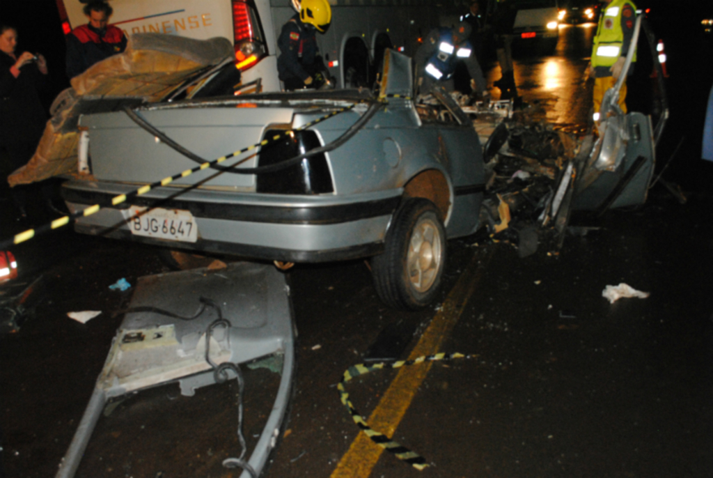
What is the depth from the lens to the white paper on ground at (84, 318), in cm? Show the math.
Edge pixels: (66, 315), (102, 312)
Real span parallel to the image plane: about 25.5 cm
Span in pixels = sqrt((102 - 66)^2 + (315 - 312)^2) = 36 px
Focal length: about 500 px
Depth = focal length * real span / span in pixels = 500 * 25.5 / 36 = 354.2 cm
